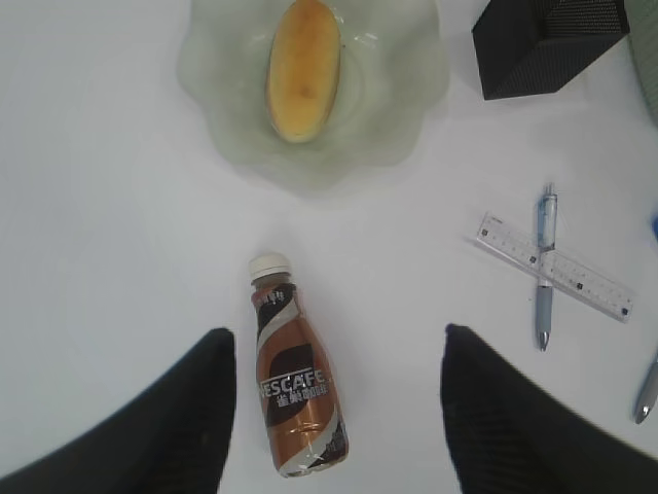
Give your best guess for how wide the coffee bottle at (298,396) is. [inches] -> ~2.2 inches.
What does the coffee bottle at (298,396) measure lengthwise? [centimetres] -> ~16.4 centimetres.
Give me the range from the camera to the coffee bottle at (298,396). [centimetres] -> ~36.7 centimetres.
